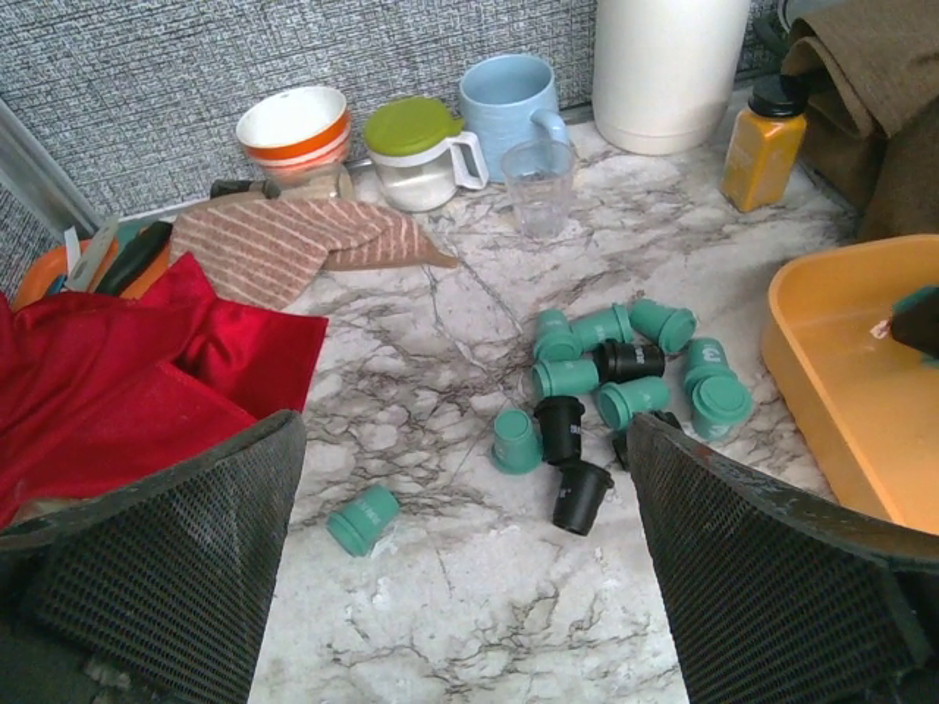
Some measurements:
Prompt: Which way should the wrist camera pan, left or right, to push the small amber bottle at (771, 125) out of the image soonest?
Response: Left

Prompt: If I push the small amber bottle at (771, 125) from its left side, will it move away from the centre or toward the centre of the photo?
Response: Away from the centre

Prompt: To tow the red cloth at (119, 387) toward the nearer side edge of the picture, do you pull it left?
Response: Yes

